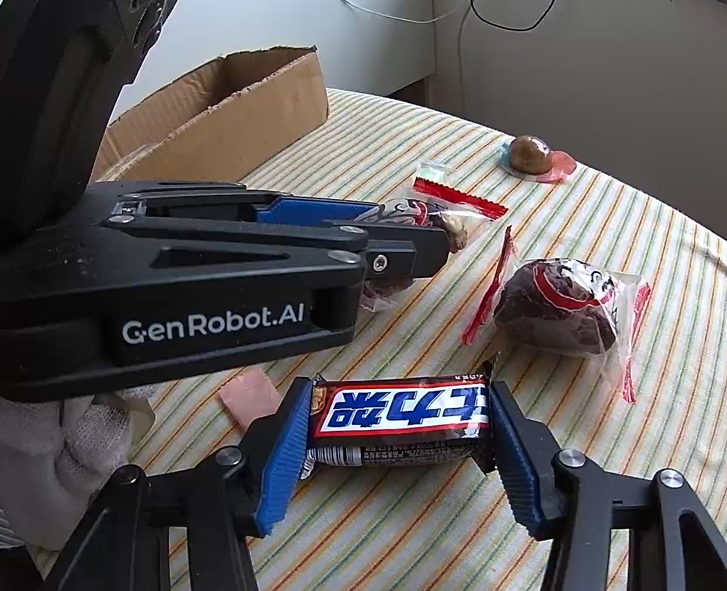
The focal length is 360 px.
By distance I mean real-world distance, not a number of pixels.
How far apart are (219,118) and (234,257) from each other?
178mm

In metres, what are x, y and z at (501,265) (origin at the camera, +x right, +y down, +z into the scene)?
(0.054, -0.012, 0.135)

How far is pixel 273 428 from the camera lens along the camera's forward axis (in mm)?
90

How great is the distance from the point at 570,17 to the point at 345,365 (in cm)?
59.6

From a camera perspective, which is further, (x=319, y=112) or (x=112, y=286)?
(x=319, y=112)

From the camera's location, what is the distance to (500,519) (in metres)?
0.10

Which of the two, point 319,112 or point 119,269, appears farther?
point 319,112

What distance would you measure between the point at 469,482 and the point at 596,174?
0.20m

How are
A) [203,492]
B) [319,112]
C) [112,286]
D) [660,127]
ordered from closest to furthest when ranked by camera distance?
1. [112,286]
2. [203,492]
3. [319,112]
4. [660,127]

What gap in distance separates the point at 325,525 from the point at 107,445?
0.256ft

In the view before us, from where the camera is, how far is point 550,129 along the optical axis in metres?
0.53

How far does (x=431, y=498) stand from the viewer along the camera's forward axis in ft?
0.35

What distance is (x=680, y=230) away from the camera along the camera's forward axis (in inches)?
5.96

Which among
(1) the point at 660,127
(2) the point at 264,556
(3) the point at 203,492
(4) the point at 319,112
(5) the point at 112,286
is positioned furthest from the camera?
(1) the point at 660,127

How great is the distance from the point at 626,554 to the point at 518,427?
2.99 inches

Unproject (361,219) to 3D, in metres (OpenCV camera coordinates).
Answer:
(-0.001, -0.031, 0.146)

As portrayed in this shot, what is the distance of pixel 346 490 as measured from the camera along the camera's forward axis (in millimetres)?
113

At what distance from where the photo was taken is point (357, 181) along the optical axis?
21.5cm

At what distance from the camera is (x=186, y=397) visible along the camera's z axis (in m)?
0.14

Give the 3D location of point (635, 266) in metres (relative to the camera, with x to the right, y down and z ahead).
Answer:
(0.137, -0.015, 0.145)

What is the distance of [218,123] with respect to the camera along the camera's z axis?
0.20m

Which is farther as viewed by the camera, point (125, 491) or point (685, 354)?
point (685, 354)

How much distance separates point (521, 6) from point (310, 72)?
0.45m
